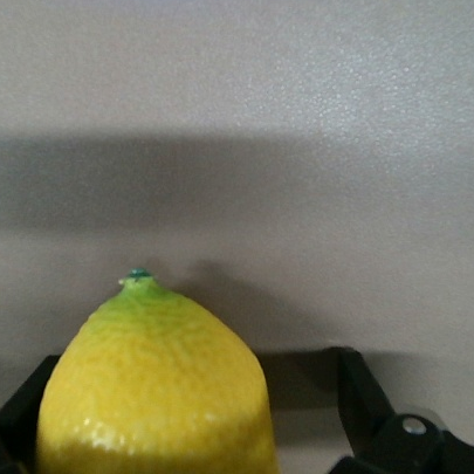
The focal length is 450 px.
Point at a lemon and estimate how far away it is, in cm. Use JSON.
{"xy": [156, 391], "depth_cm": 10.2}
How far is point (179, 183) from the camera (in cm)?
13.9
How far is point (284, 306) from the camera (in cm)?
14.3
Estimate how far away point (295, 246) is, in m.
0.141
